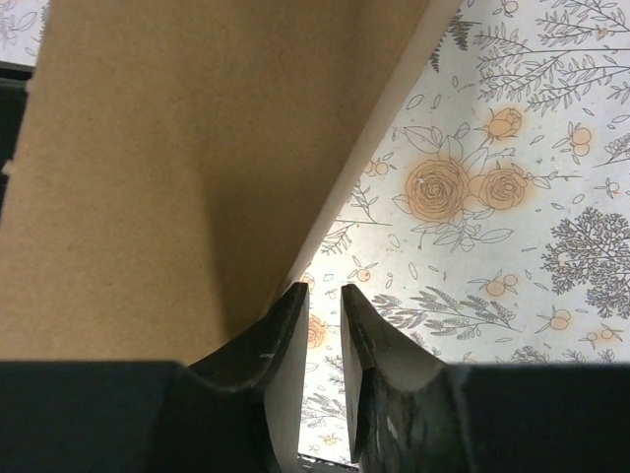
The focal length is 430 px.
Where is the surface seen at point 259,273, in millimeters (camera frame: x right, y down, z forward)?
(-16, 11, 125)

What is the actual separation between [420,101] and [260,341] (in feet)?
0.71

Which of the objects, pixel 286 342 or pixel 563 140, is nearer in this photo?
pixel 286 342

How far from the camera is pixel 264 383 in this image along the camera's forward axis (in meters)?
0.07

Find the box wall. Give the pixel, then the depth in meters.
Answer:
[180, 148], 0.113 meters

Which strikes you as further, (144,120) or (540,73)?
(540,73)

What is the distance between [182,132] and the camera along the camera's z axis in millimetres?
112

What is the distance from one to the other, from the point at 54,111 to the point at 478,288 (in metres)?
0.26

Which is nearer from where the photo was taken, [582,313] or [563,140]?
[563,140]

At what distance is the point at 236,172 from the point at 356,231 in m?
0.19

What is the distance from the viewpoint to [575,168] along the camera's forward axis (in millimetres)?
253

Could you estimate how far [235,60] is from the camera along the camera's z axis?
10.9cm

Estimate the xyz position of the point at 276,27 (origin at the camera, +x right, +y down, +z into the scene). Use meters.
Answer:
(-0.010, -0.053, 0.107)

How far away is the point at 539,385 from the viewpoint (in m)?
0.03

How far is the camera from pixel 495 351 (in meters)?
0.29

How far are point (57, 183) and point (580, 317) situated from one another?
299 millimetres

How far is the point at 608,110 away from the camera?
0.792ft

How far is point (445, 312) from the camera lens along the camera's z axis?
0.969 feet
